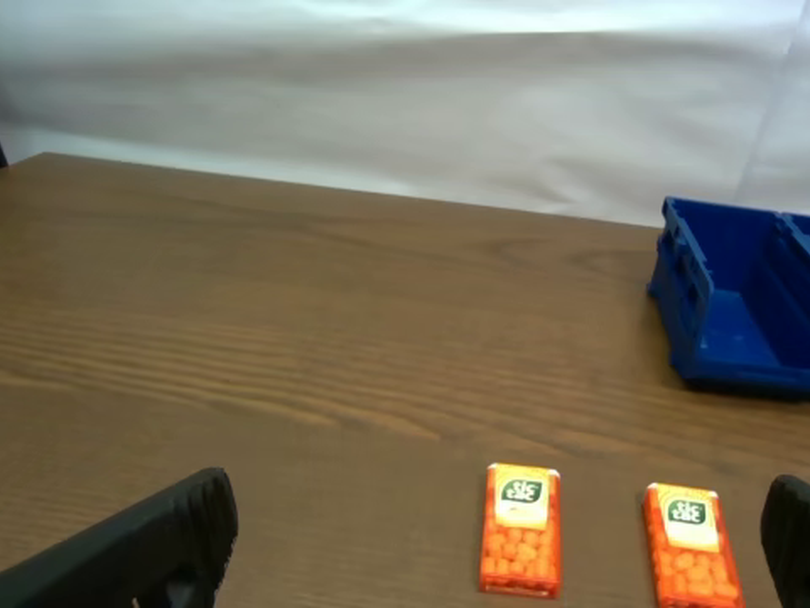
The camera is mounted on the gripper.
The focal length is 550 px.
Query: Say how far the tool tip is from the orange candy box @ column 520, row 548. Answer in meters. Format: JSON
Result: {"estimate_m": 0.177}
